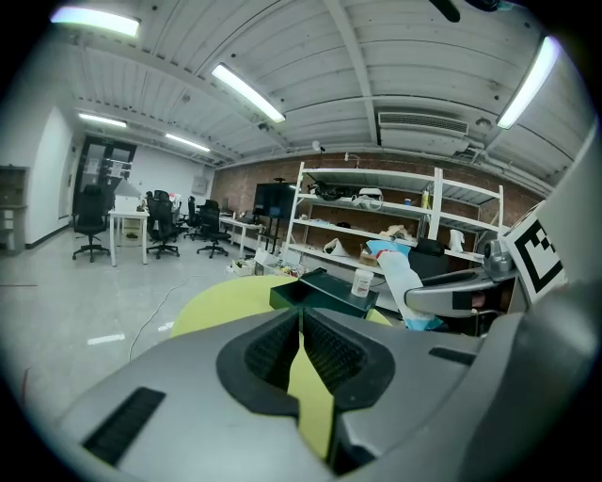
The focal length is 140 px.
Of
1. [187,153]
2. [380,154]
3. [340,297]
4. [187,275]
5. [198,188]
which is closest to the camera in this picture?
[340,297]

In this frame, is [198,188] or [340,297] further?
[198,188]

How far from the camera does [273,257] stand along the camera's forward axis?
232.1 cm

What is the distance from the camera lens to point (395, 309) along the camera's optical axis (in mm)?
1839

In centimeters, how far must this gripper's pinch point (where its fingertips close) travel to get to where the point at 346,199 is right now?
203.1

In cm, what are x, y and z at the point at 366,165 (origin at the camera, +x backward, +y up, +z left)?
(-244.7, 144.4, -127.3)

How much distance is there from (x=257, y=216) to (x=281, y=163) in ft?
5.04

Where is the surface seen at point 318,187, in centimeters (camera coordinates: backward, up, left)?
(-225.2, 84.9, -28.8)

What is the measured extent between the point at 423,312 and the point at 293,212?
2362mm

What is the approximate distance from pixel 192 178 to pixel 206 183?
63.1 centimetres

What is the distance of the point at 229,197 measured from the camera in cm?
461.9

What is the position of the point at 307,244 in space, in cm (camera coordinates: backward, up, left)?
(-296.3, -10.2, -13.1)

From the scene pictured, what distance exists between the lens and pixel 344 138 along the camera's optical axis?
2.69 m

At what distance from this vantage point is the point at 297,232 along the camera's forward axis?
3.11m

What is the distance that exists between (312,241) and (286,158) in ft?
7.50

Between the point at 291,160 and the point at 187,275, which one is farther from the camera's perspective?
the point at 291,160

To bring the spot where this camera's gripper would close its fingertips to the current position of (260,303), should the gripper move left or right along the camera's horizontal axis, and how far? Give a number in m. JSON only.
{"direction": "left", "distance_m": 0.136}

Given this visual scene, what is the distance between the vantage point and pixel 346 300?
376 mm

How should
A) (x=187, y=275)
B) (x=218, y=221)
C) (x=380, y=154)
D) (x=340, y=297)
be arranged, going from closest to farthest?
(x=340, y=297) < (x=187, y=275) < (x=380, y=154) < (x=218, y=221)

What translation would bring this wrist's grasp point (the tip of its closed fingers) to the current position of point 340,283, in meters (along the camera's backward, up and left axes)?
(-0.389, -0.110, -0.139)

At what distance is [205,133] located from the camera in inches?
116.16

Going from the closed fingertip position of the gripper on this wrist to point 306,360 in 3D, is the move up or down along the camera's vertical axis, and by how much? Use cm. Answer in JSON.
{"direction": "down", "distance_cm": 19.4}

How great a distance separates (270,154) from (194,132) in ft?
7.61

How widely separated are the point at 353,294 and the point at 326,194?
1.89 metres

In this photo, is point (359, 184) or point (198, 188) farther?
point (198, 188)

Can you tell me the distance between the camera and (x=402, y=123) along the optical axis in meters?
1.47

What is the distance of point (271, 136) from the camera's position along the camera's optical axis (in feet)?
9.18
